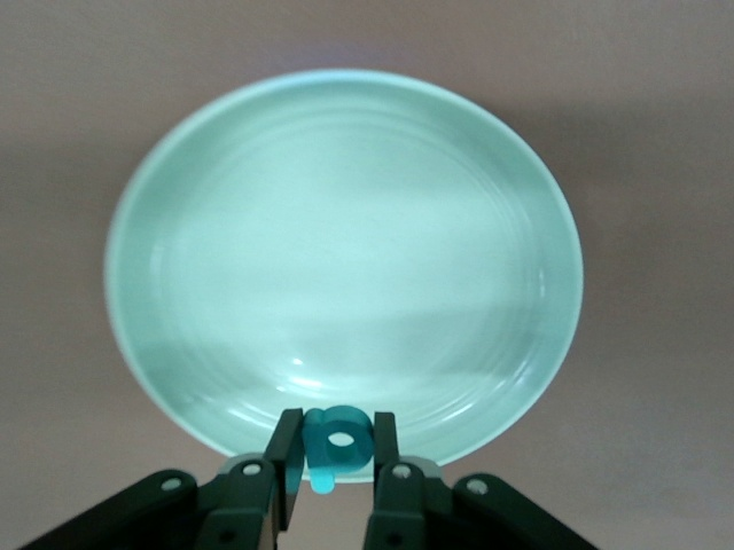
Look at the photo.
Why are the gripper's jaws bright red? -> They aren't red, the jaws are black.
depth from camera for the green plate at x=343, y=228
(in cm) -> 19.4
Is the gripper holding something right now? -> Yes, there's a small object between the jaws.
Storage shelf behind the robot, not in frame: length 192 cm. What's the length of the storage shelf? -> The storage shelf is listed as 192 cm long.
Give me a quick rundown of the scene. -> A pale green, glossy round dish sits on a plain brownish-grey surface. In front of it, a black two-jaw gripper holds a small teal piece with a hole through it. Nothing else is on the surface in view.
